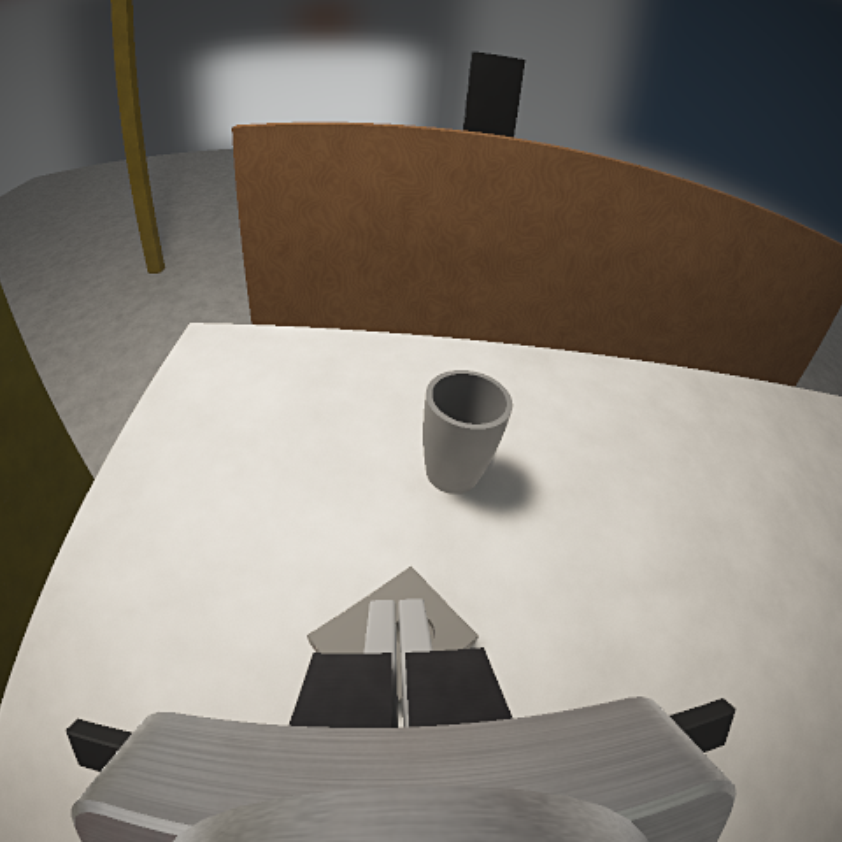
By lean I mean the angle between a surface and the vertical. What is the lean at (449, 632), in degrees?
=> 90
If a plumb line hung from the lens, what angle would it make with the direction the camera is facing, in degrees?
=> 46
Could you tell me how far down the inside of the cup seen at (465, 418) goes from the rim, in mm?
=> 67
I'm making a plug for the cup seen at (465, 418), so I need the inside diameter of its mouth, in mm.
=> 46
